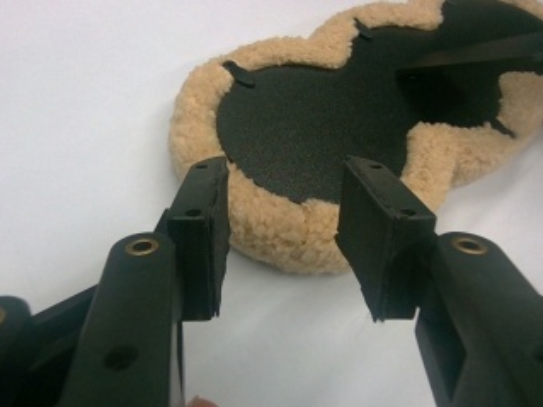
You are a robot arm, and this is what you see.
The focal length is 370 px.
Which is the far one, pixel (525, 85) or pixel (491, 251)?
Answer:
pixel (525, 85)
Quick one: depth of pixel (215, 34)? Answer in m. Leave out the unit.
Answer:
0.247
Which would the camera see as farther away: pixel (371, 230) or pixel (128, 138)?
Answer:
pixel (128, 138)
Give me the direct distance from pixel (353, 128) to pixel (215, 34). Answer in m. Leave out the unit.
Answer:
0.129
